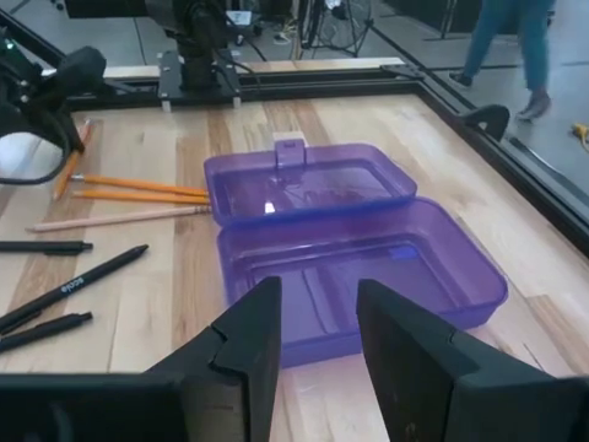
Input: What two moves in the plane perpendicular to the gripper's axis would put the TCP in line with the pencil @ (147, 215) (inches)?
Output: 6.1 in to the left and 3.2 in down.
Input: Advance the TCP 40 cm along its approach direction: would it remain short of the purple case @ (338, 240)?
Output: No.
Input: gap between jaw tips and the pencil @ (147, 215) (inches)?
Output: Around 13.6 in.
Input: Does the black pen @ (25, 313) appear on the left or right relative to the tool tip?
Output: Left.
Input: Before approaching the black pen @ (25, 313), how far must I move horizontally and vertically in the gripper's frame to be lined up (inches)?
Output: 8.7 in to the left and 4.8 in down.
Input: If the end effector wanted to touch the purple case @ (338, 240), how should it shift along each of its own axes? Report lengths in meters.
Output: 0.041 m to the right, 0.098 m down and 0.271 m forward.
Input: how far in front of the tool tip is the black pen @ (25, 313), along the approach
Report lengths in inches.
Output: Around 6.9 in.
